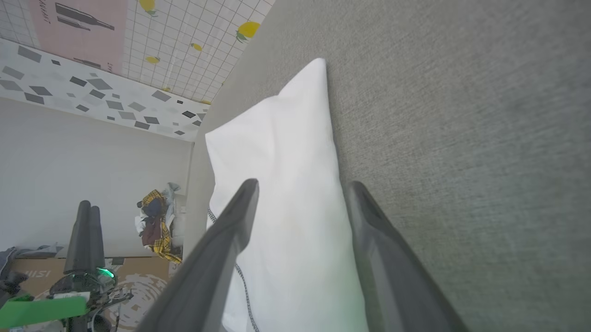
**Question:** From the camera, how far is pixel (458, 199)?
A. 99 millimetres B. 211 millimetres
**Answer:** A

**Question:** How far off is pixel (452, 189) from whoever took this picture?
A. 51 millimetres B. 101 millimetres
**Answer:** B

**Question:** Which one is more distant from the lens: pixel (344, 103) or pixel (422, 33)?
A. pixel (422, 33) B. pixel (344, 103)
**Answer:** B

